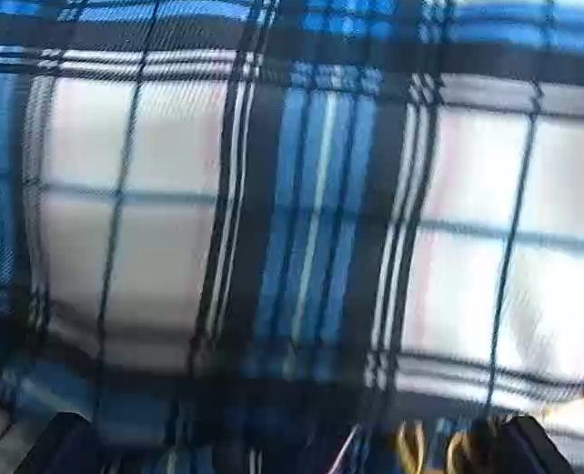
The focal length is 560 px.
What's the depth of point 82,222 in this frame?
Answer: 12.5 cm
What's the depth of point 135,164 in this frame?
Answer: 12.1 cm
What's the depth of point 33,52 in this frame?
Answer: 12.5 cm
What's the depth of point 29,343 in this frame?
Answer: 13.4 cm
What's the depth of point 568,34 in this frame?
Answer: 9.7 cm
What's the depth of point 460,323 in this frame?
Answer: 10.7 cm
